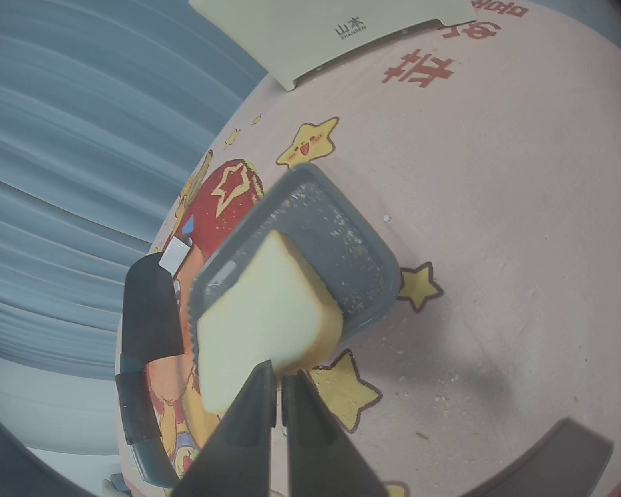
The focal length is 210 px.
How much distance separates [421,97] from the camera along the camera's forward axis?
4.16 inches

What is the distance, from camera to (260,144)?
208 mm

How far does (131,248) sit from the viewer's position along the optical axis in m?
0.85

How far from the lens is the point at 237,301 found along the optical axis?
115mm

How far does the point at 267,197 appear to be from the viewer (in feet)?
0.46

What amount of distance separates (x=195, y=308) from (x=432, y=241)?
0.18m

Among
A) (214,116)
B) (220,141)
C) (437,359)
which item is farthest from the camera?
(214,116)

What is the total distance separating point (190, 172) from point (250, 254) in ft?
2.85

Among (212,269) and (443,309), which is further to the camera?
(212,269)

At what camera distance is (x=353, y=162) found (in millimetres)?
122

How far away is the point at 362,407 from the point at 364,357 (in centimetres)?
2.2

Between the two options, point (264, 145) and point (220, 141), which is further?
point (220, 141)

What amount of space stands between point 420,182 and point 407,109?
0.06m

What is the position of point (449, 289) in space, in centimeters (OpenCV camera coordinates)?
(5.4, 1.5, 7.3)

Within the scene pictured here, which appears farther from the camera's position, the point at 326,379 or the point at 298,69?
the point at 298,69

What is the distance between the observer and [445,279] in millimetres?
75

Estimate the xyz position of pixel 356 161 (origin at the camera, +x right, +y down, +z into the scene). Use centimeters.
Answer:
(2.9, -5.2, 12.1)

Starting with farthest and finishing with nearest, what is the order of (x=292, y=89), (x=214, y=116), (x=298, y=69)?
(x=214, y=116)
(x=292, y=89)
(x=298, y=69)

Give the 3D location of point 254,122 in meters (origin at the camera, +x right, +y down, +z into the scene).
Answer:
(-0.069, -0.167, 0.244)

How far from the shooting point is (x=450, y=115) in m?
0.09

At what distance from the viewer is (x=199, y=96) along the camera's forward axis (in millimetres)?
604

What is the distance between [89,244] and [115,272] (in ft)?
0.87

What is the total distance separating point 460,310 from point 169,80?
0.93 metres
